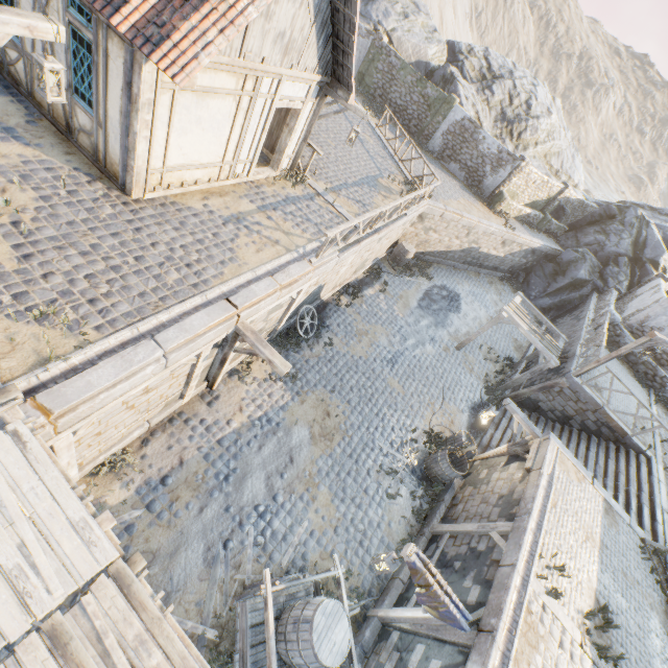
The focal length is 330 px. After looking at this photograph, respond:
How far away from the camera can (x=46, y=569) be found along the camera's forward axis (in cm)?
354

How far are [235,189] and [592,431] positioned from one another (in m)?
16.3

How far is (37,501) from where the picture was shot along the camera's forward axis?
3818 millimetres

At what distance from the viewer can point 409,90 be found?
22188 millimetres

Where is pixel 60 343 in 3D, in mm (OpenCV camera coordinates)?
(-4182, 151, 5098)

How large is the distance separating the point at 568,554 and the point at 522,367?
1177 cm

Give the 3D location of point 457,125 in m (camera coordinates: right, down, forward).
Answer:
(8.05, -13.56, 21.75)

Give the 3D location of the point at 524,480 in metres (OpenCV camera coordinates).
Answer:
(5.39, 4.15, 9.45)

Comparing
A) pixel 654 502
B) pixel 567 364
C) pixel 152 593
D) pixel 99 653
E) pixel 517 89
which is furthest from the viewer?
pixel 517 89

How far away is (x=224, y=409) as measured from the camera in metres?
9.18

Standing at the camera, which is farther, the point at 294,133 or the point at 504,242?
the point at 504,242

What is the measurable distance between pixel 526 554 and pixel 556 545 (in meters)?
1.27

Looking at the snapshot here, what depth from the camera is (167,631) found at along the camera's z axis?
371 cm

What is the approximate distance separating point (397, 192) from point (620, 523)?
14.5m

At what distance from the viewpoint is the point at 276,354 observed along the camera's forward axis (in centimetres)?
733

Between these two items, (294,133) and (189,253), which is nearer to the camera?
(189,253)

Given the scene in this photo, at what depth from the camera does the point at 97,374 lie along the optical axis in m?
4.98

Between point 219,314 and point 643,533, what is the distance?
13113 mm

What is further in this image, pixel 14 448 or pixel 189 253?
pixel 189 253

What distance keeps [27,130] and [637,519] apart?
63.5ft

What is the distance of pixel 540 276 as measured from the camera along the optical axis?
987 inches

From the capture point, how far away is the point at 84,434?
18.7 feet

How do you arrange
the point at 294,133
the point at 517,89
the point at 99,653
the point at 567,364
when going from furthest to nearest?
the point at 517,89
the point at 567,364
the point at 294,133
the point at 99,653
